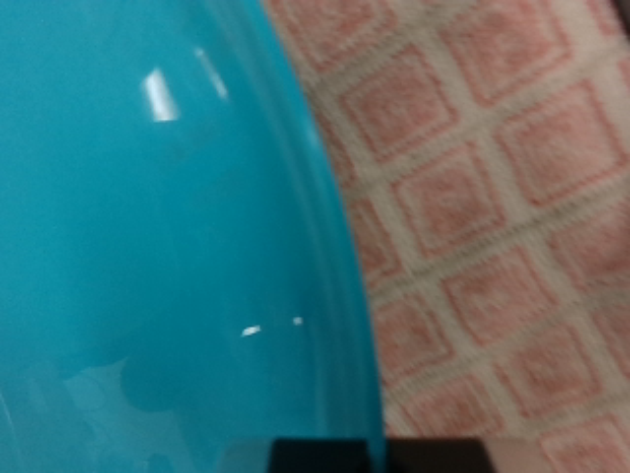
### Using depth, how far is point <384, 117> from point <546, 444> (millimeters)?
Roughly 74 millimetres.

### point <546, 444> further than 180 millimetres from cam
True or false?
false

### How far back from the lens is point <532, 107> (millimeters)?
107 millimetres or so.

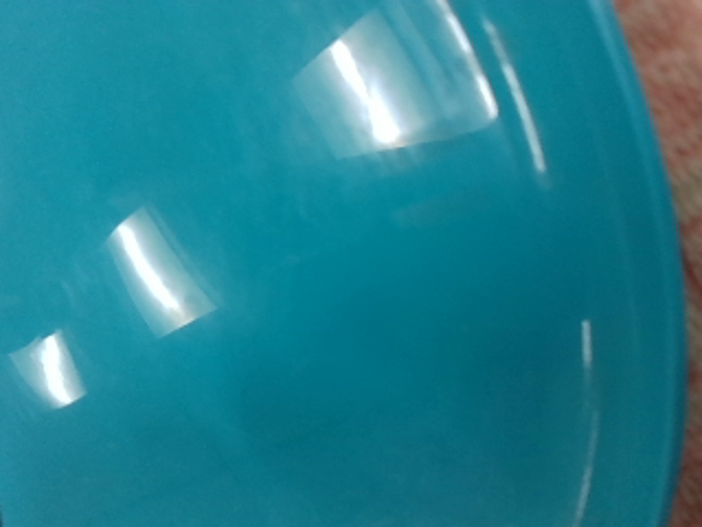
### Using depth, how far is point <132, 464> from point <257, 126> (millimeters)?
Roughly 58 millimetres.

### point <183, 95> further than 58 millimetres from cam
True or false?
true

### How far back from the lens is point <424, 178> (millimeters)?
76 millimetres or so.

